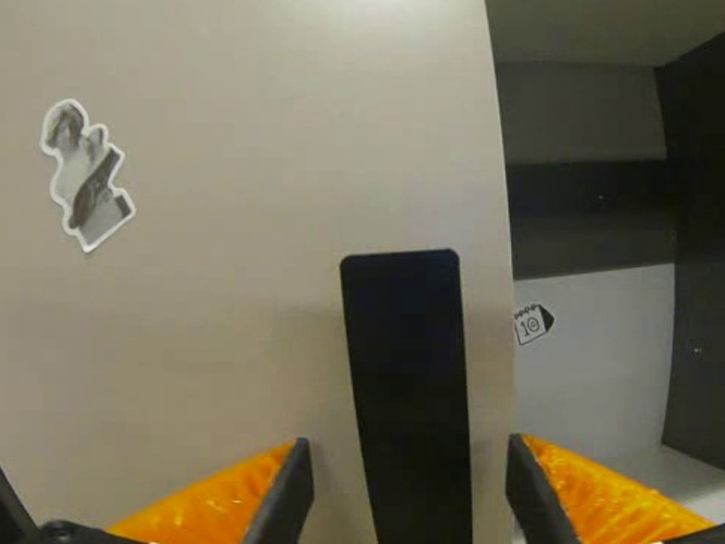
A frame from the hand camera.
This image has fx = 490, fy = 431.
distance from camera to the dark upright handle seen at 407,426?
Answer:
0.126 m.
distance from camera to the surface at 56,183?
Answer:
0.153 m.
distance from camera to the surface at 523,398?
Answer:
0.461 m.
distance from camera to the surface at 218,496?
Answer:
0.111 m.
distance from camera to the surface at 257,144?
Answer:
0.147 m.
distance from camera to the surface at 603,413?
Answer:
0.454 m.
